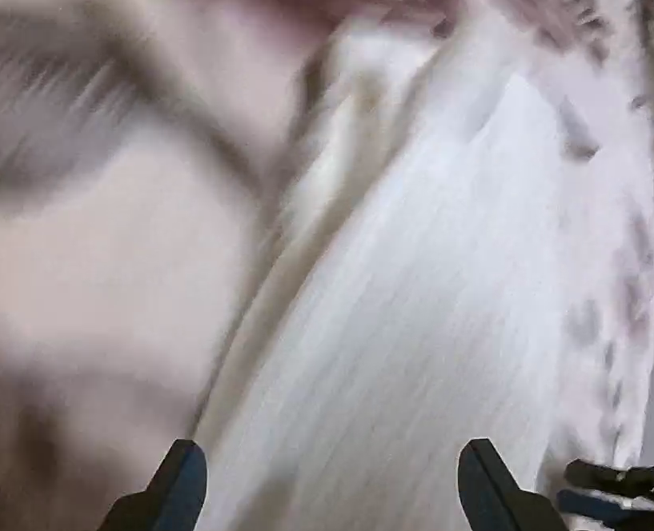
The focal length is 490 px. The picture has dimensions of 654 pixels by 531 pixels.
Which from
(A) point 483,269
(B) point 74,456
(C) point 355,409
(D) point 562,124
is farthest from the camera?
(D) point 562,124

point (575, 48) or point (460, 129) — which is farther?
point (575, 48)

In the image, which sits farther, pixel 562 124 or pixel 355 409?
pixel 562 124

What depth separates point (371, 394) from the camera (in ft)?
0.825

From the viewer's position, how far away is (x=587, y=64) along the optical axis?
2.113 ft

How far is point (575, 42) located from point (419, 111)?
51.8cm

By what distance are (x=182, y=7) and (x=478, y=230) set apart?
249 mm

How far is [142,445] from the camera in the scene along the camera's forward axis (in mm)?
194

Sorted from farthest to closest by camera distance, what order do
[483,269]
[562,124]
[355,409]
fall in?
[562,124]
[483,269]
[355,409]

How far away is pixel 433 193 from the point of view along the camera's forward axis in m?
0.312

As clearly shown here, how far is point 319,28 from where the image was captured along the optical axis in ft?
1.124

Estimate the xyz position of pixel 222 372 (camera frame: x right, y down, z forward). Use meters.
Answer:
(-0.049, 0.050, 0.223)

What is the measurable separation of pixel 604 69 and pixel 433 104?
58.0cm

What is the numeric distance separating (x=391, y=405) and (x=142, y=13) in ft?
0.901

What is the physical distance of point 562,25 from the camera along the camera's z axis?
0.629m

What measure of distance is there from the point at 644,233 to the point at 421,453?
589mm

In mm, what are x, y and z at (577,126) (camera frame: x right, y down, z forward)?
(320, -186, 558)

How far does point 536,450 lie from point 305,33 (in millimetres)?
351

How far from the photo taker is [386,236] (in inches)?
11.03

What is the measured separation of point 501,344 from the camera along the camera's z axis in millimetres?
318

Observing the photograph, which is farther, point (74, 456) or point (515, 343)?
point (515, 343)

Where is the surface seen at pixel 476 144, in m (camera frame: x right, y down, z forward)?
(0.113, -0.094, 0.355)

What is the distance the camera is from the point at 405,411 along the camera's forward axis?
26.0 cm
